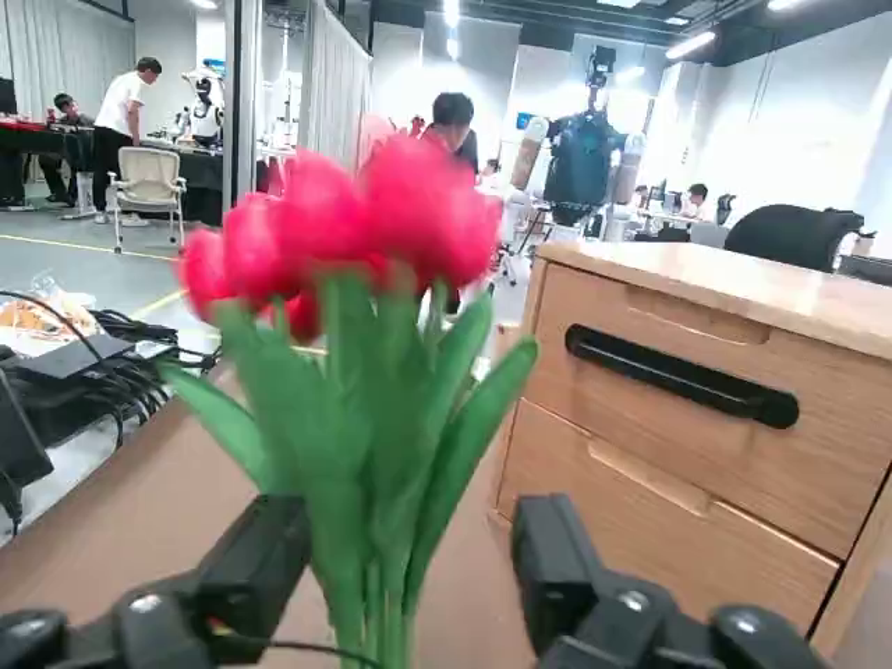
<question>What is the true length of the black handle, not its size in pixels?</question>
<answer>0.7 ft</answer>
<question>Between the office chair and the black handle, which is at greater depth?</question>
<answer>the office chair</answer>
